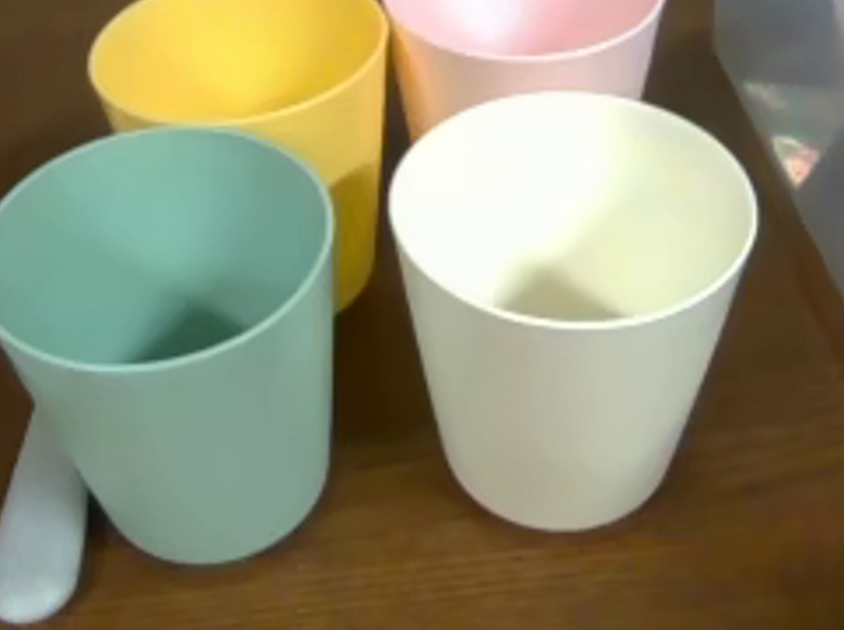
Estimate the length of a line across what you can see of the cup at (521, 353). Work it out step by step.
Actual size: about 9.9 cm
Edge pixels: (470, 494), (614, 99)
Size in the image = sqrt((614 - 470)^2 + (494 - 99)^2) = 420 px
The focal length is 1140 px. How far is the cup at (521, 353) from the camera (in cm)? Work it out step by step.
Depth = focal length * actual size / size in the image = 1140 * 9.9 / 420 = 26.9 cm
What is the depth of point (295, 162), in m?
0.255
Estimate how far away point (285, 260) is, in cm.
27.3
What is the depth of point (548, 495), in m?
0.261
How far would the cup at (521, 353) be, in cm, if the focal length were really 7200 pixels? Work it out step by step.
Depth = focal length * actual size / size in the image = 7200 * 9.9 / 420 = 169.7 cm
